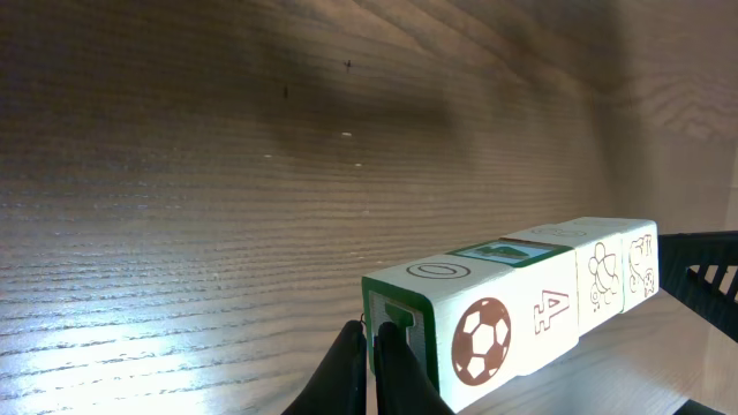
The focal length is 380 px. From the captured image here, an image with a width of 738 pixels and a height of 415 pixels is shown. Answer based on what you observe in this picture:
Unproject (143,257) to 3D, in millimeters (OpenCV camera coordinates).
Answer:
(-92, 20, 150)

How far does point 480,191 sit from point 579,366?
26.4 centimetres

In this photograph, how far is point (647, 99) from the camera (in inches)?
16.19

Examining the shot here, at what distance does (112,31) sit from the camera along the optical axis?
5.35 inches

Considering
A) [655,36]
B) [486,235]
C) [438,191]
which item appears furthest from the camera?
[655,36]

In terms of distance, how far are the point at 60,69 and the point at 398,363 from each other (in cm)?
14.9

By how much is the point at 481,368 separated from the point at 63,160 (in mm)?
153

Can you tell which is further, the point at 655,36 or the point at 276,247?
the point at 655,36

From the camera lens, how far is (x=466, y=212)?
0.260 meters

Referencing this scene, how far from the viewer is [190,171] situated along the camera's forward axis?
157mm

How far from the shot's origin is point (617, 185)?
0.393m

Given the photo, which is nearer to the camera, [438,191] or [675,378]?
[438,191]

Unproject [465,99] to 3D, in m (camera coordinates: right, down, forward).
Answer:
(0.062, -0.072, 0.246)

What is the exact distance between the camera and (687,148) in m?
0.508

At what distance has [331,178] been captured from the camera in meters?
0.196

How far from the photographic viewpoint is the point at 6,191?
0.125 m

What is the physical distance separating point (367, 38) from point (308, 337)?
16.2cm

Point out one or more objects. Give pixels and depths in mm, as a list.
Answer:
- bee block [600, 277]: 120 mm
- soccer-ball block [484, 334]: 90 mm
